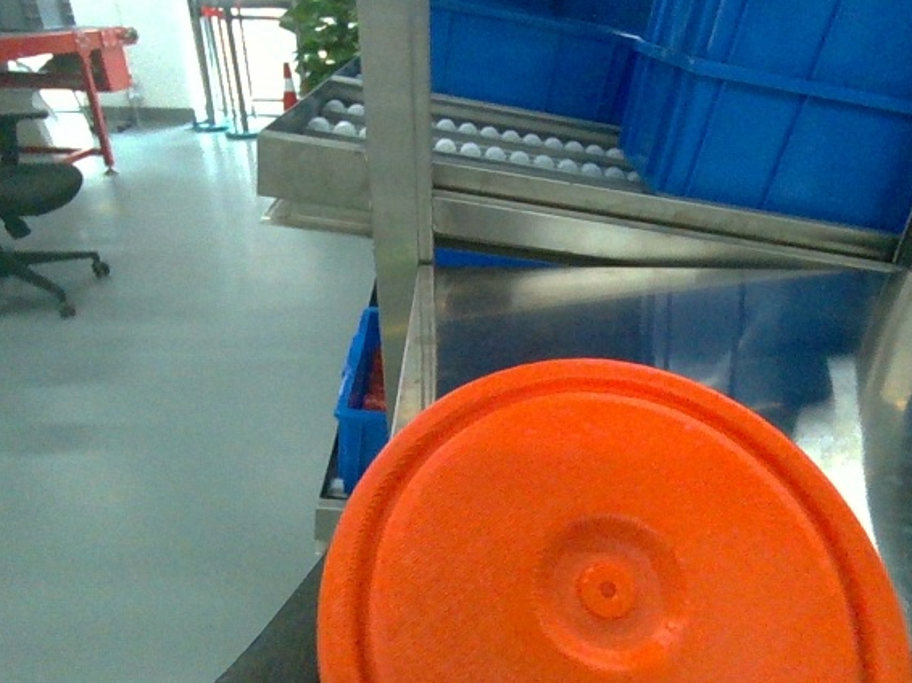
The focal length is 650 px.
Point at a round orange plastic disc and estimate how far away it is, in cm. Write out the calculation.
Position in the image: (588, 548)
Endpoints: (331, 549), (872, 549)
Span in the image = 872 − 331 = 541 px
Actual span ≈ 5.5 cm
Distance from the camera = focal length × actual span ÷ span in the image = 650 × 5.5 ÷ 541 = 6.6 cm
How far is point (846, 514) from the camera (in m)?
0.066
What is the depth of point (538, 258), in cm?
76.0
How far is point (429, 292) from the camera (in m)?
0.670
